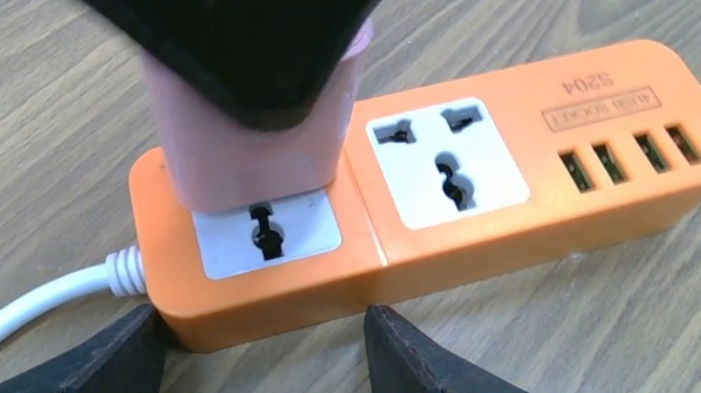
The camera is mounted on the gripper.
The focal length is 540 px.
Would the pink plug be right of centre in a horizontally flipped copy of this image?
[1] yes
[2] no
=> 1
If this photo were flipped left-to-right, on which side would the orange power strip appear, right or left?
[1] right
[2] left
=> 2
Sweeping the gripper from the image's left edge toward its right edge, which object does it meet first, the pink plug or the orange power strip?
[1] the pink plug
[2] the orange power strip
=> 1
